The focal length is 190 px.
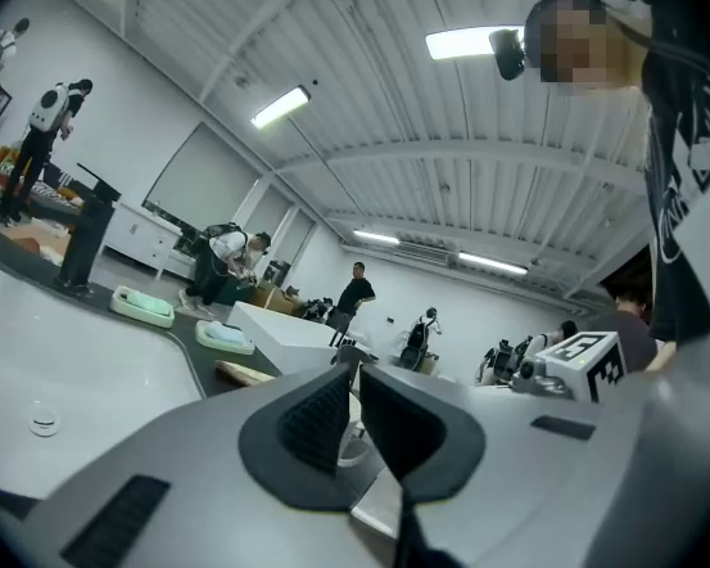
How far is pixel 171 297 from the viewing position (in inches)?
75.52

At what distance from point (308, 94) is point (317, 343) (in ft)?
7.620

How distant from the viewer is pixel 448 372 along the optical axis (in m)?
3.659

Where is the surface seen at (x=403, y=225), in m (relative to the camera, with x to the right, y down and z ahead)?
(0.942, -1.117, 3.574)

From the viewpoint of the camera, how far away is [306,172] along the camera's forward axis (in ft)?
10.736

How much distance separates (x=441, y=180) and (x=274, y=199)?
129.37 inches

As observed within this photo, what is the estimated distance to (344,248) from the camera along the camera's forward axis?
5181 millimetres

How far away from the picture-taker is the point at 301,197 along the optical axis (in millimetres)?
4027

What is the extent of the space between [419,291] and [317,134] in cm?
367.9

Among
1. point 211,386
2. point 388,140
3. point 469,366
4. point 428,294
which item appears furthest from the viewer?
point 428,294

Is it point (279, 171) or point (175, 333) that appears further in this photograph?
point (279, 171)

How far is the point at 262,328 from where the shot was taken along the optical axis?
1.208 meters

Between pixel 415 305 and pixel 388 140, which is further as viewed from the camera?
pixel 415 305

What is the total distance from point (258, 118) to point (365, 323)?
450.4 cm

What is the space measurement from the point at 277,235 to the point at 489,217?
160.07 inches

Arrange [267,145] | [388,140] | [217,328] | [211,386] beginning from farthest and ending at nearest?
1. [267,145]
2. [388,140]
3. [217,328]
4. [211,386]

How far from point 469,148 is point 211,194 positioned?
12.921ft

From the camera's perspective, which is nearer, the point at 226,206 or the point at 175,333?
the point at 175,333

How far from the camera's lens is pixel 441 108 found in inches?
52.33

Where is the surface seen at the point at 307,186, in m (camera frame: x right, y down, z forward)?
(-1.022, -2.086, 3.821)

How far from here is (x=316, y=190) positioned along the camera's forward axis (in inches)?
151.55

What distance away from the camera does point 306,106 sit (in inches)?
71.84

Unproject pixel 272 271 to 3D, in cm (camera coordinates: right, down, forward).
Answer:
(-190.5, -27.0, 428.8)
